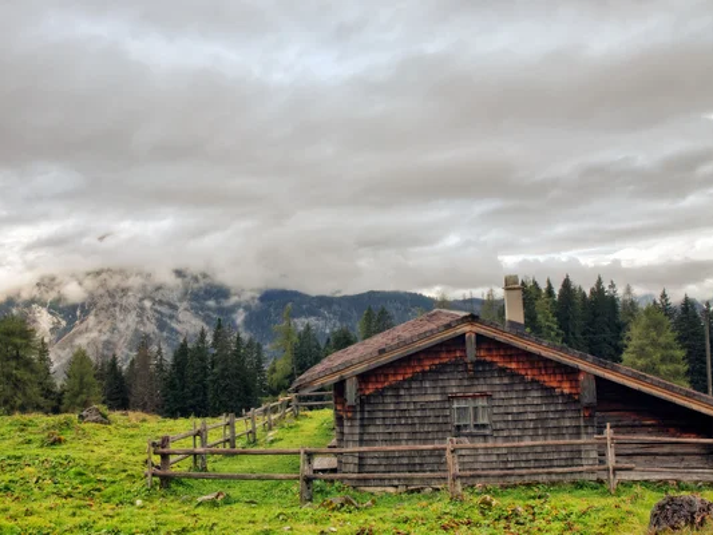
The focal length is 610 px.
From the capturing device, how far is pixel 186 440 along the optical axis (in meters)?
27.8

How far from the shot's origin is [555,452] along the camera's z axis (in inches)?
680

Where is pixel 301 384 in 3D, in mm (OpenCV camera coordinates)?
(-1604, 3438, 17880)

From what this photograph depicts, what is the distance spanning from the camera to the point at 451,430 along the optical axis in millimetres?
17413

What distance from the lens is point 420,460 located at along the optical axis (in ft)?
57.2

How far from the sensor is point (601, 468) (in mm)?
15424

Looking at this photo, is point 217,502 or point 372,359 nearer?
point 217,502

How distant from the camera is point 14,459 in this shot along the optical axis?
62.1 feet

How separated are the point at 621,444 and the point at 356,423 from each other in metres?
7.74

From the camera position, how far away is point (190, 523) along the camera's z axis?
1291cm

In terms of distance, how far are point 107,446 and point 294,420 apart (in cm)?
1408

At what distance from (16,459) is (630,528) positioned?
17.4 meters

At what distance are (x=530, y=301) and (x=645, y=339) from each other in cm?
1655

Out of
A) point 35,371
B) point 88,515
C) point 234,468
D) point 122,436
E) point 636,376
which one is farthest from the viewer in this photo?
point 35,371

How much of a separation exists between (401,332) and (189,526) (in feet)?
35.3

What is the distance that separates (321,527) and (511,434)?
7221 mm

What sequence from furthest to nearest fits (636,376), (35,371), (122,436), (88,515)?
(35,371), (122,436), (636,376), (88,515)

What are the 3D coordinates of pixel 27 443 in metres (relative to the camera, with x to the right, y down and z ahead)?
(-12.26, 6.57, 22.96)

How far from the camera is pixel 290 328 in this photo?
7850 cm

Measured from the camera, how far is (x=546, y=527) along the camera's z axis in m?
12.1

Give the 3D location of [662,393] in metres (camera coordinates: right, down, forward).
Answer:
(8.45, 3.49, 16.61)

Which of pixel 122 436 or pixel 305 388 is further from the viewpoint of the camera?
pixel 122 436

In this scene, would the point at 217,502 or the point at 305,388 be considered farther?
the point at 305,388
